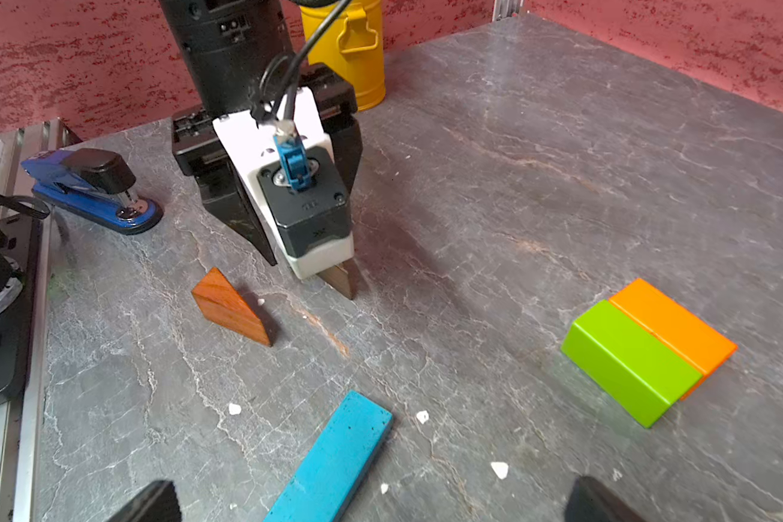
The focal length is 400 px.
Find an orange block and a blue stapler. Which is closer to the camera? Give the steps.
Orange block: at (678, 328), depth ≈ 23.2 cm
Blue stapler: at (87, 178), depth ≈ 34.2 cm
Comparison: 23.2 < 34.2
Closer to the camera: orange block
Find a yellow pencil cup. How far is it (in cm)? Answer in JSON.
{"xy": [351, 47], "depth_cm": 43.5}
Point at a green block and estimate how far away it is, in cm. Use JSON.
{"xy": [643, 373], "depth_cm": 21.6}
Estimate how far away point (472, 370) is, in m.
0.258
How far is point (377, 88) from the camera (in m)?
0.481
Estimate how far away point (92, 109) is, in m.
0.543
